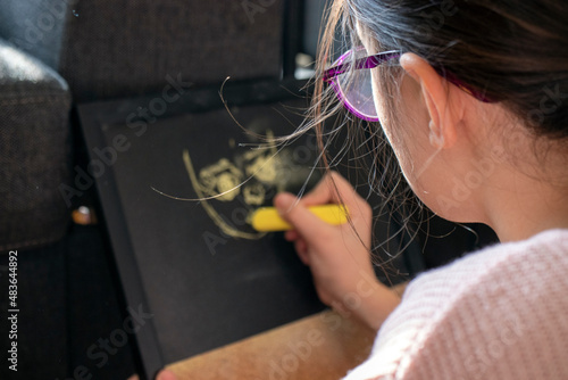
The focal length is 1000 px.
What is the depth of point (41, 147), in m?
0.77
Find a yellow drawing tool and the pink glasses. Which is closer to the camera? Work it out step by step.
Yellow drawing tool: pixel (280, 224), depth ≈ 85.2 cm
Pink glasses: pixel (364, 82), depth ≈ 70.2 cm
Depths: 70.2 < 85.2
Answer: pink glasses
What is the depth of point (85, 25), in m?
0.81
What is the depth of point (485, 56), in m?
0.58
